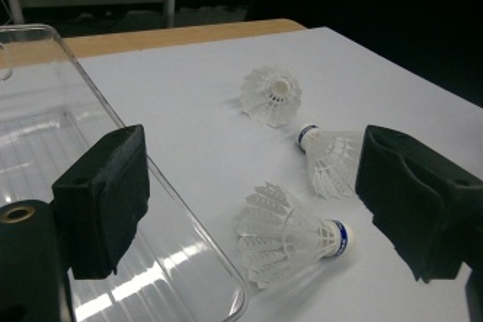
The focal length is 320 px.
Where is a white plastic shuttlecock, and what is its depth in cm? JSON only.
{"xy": [271, 88], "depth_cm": 33.8}
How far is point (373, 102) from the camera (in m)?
0.436
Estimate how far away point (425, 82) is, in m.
0.525
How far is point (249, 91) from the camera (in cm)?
33.9
